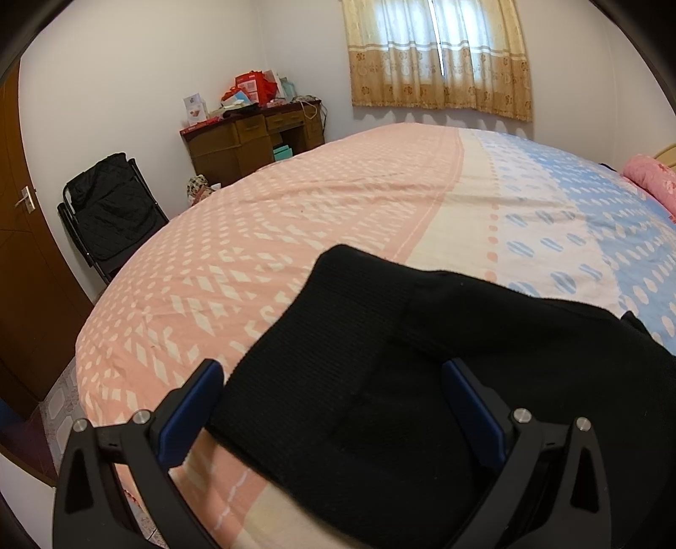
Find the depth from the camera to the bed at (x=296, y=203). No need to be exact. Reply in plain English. That's 28 cm.
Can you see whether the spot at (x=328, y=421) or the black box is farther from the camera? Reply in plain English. I can't spot any black box.
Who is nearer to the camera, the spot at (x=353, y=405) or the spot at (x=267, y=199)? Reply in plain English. It looks like the spot at (x=353, y=405) is nearer.
